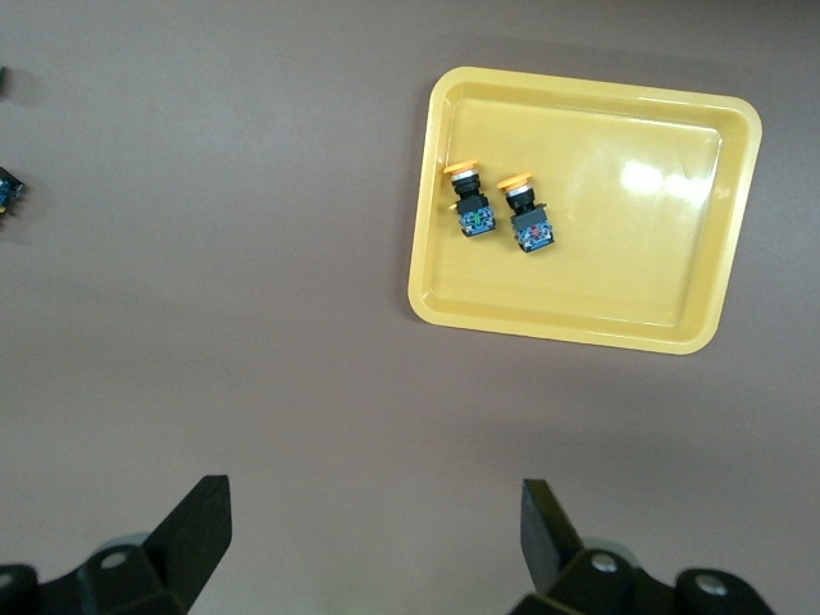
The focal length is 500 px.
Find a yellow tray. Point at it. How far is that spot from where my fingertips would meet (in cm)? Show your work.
Where the fingertips would meet: at (380, 490), depth ≈ 16.4 cm
Yellow tray: at (645, 169), depth ≈ 52.8 cm
Forward = object depth - fingertip depth = 52.8 - 16.4 = 36.4 cm
Right of the fingertips ≈ 25.9 cm
Down from the fingertips ≈ -20.9 cm
Total distance = √(forward² + right² + down²) = √(36.4² + 25.9² + (-20.9)²) = 49.3 cm
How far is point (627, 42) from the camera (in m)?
0.507
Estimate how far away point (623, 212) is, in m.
0.537
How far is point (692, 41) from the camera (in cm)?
50.4
